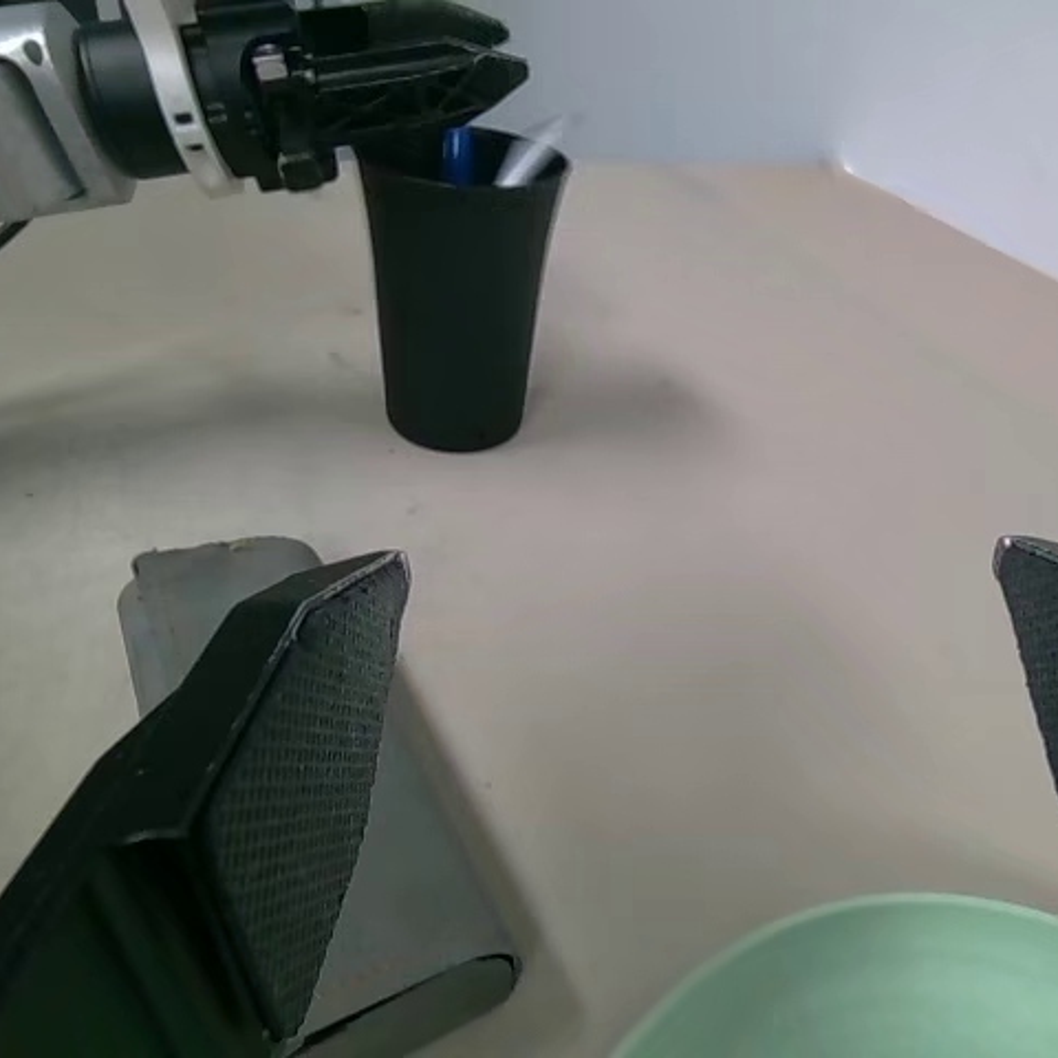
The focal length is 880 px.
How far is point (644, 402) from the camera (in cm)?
41.5
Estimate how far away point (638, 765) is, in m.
0.248
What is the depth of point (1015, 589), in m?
0.100
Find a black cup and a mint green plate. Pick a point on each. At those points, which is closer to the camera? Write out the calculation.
Black cup: at (463, 307), depth ≈ 32.5 cm
Mint green plate: at (880, 975), depth ≈ 19.7 cm
Comparison: 19.7 < 32.5
Closer: mint green plate
